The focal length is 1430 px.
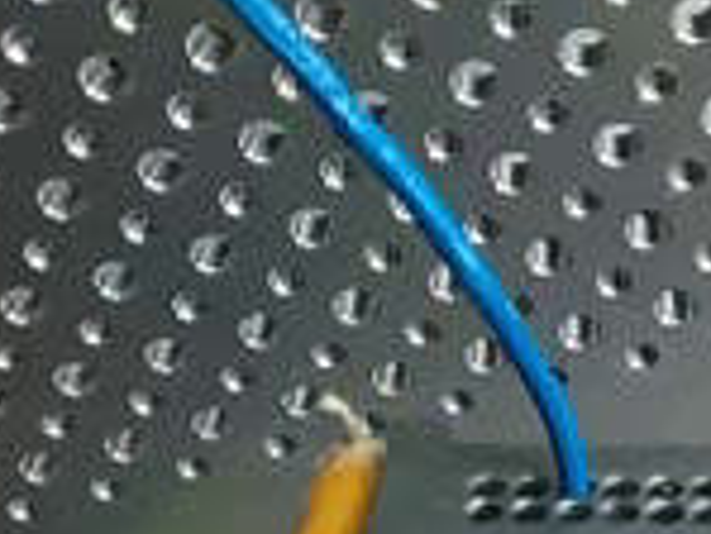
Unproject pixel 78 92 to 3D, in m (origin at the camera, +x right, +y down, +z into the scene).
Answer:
(-0.047, -0.030, 0.261)

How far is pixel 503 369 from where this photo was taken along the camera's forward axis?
0.29 meters

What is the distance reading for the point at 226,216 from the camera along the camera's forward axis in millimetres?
274

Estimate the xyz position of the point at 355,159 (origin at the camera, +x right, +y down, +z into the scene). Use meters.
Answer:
(0.000, -0.020, 0.265)

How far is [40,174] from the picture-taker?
0.27m

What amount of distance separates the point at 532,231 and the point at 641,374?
42 mm

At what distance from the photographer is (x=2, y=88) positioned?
0.26 m

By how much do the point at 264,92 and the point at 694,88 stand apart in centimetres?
7.5

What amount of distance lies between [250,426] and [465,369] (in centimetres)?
4.8

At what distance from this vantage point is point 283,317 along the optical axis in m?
0.29

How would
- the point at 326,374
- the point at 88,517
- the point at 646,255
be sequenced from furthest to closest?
the point at 88,517 > the point at 326,374 > the point at 646,255

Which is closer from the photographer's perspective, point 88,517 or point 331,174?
point 331,174

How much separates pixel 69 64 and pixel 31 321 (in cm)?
6.0

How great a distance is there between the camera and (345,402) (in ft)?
0.98

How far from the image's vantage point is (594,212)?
264 mm

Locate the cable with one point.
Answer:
(307, 69)

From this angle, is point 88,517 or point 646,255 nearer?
point 646,255

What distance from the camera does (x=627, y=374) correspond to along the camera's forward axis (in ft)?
0.94
